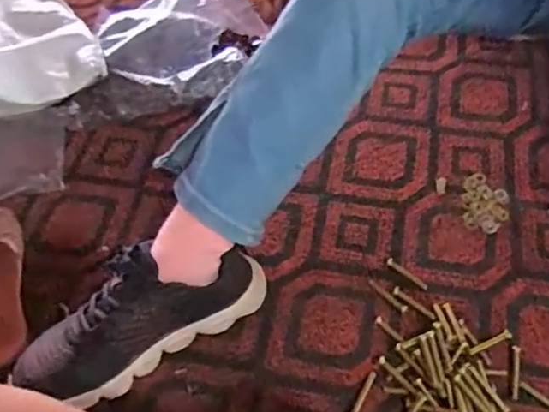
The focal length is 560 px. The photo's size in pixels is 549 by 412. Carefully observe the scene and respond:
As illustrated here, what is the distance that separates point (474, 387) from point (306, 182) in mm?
315

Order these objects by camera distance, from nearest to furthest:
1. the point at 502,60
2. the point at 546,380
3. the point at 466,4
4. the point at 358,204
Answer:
the point at 546,380, the point at 466,4, the point at 358,204, the point at 502,60

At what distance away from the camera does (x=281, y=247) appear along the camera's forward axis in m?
0.669

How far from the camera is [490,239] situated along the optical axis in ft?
2.080

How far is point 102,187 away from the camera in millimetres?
758

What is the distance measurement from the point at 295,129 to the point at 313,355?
0.238 metres

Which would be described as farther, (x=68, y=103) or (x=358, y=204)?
(x=68, y=103)

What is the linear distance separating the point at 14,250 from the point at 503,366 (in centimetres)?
55.8

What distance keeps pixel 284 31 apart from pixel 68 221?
0.387 metres

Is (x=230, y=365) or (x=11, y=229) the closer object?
(x=230, y=365)

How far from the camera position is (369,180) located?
708 millimetres

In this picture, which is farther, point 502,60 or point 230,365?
point 502,60

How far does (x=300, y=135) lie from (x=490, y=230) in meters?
0.262

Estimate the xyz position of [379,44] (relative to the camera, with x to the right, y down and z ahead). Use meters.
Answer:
(0.103, -0.157, 0.542)

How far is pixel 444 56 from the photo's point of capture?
2.643 feet

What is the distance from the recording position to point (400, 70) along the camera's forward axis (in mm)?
793

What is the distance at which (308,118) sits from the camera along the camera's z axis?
1.820 ft

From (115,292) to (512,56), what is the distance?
2.049 ft

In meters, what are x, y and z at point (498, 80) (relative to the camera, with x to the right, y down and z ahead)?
(0.317, -0.178, 0.768)

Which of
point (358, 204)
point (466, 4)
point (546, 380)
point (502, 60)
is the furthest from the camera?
point (502, 60)

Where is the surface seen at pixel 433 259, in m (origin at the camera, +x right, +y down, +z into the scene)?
(0.184, 0.061, 0.633)

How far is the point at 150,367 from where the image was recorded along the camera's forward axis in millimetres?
573
